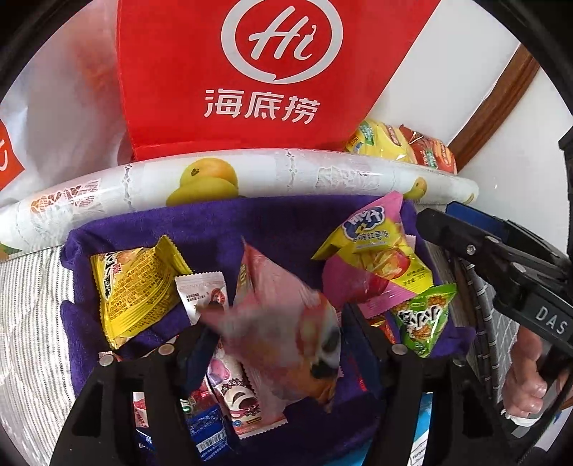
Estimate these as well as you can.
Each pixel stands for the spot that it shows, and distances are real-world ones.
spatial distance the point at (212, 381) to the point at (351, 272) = 12cm
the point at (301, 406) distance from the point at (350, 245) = 13cm
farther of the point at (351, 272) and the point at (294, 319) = the point at (351, 272)
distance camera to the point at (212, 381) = 11cm
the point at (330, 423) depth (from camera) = 13cm
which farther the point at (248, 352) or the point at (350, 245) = the point at (350, 245)
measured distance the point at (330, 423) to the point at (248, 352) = 12cm
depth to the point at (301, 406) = 14cm
